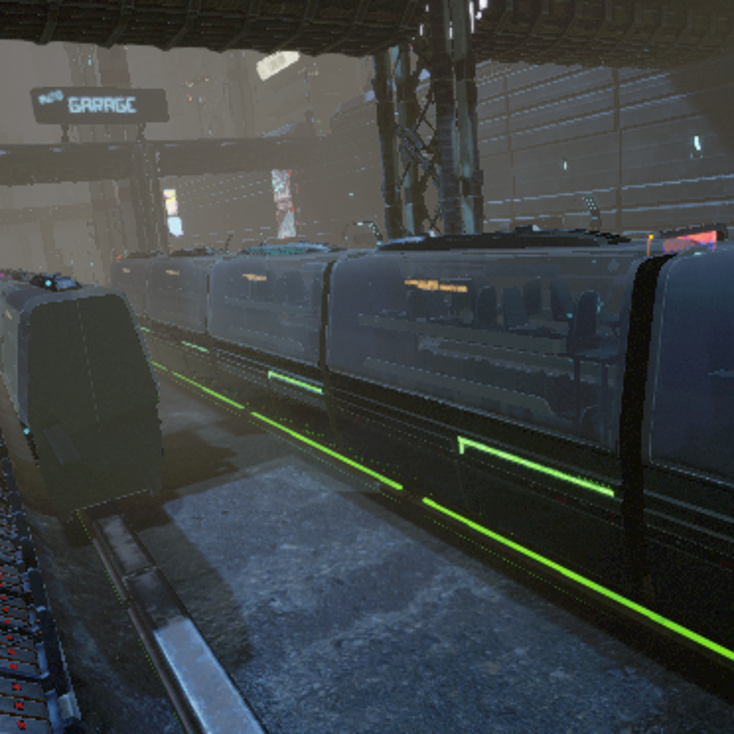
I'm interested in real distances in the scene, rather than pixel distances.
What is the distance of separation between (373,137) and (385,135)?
23.7 metres

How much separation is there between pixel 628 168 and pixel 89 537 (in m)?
24.9

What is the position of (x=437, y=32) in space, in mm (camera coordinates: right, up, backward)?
(1714, 8489, -15776)

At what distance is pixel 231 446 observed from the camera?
20.5 m

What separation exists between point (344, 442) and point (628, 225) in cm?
1818

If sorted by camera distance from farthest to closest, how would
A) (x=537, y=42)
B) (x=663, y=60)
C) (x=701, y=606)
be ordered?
(x=663, y=60) → (x=537, y=42) → (x=701, y=606)

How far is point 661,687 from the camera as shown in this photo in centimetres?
940

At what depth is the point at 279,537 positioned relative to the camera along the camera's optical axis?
14.3 meters

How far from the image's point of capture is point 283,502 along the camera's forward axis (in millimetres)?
16139

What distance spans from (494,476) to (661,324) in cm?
417

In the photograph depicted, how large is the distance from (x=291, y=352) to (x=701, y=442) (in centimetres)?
1183

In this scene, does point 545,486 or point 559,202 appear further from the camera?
point 559,202

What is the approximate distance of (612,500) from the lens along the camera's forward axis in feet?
30.8

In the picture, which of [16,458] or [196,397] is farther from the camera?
[196,397]

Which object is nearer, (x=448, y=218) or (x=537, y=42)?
(x=448, y=218)

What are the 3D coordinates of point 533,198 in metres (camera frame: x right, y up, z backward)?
(8.03, 8.33, -31.30)

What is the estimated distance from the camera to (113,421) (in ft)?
45.8

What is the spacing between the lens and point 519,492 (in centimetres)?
1100

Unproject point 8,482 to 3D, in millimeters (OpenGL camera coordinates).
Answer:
(-7554, -2410, -12825)

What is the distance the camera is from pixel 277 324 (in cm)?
2229

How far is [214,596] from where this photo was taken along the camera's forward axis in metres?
12.2

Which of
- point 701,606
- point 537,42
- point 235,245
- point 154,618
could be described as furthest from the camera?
point 235,245

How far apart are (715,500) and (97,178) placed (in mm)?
40530
